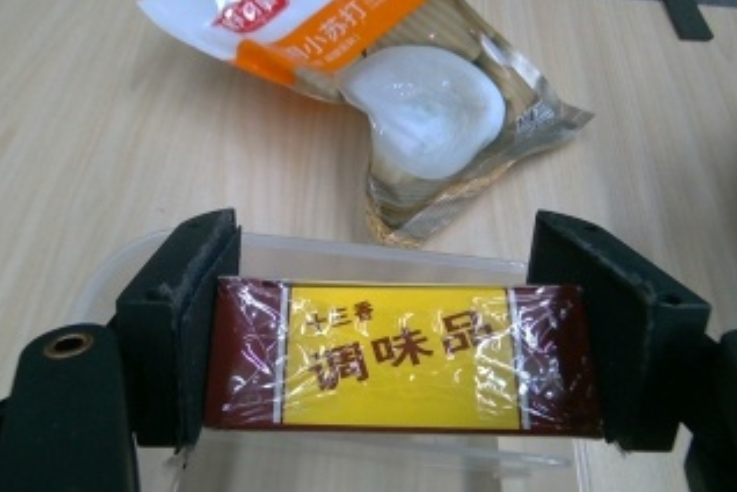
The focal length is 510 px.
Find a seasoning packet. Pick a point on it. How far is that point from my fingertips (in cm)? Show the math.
Where the fingertips would meet: pixel (383, 247), depth ≈ 11.4 cm
Seasoning packet: pixel (455, 358), depth ≈ 7.6 cm
Ahead = object depth - fingertip depth = 7.6 - 11.4 = -3.8 cm
Right of the fingertips ≈ 0.8 cm
Down from the fingertips ≈ 1.4 cm
Distance = √(ahead² + right² + down²) = √((-3.8)² + 0.8² + 1.4²) = 4.1 cm
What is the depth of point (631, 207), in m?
0.260
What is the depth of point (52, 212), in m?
0.248
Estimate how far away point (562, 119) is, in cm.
27.7
